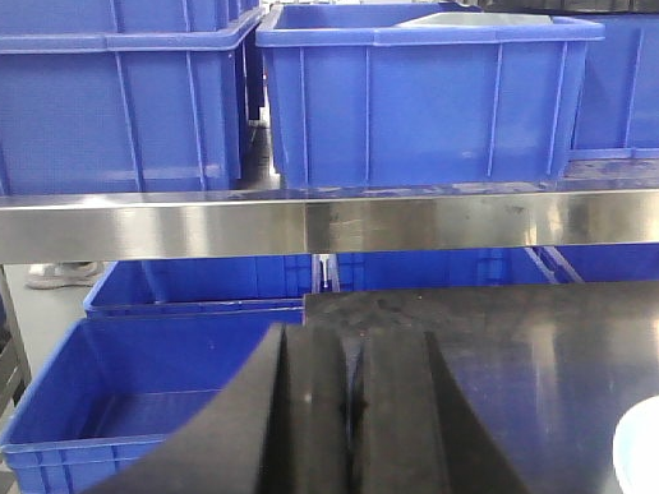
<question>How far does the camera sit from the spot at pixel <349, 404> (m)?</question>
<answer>roughly 0.10 m</answer>
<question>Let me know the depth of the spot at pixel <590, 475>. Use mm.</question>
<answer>roughly 412 mm</answer>
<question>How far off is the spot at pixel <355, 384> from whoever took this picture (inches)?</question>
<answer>roughly 4 in</answer>
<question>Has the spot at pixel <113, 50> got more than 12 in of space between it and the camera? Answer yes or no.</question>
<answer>yes</answer>
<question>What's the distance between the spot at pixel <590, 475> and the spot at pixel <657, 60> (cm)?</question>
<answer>roughly 50 cm</answer>
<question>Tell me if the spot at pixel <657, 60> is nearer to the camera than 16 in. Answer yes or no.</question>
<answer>no</answer>
